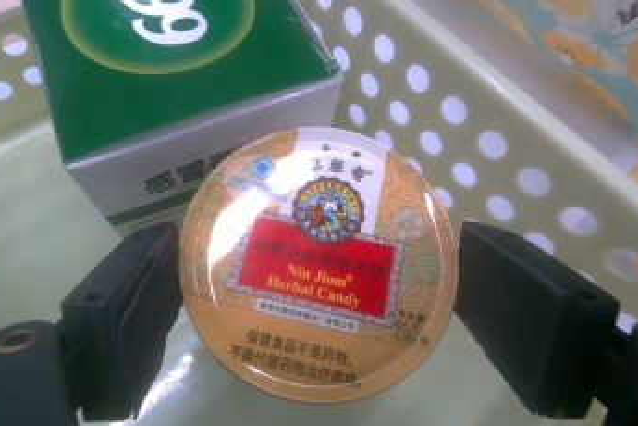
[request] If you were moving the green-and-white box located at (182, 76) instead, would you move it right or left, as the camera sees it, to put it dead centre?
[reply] right
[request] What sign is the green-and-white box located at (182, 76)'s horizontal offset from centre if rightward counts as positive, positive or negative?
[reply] negative
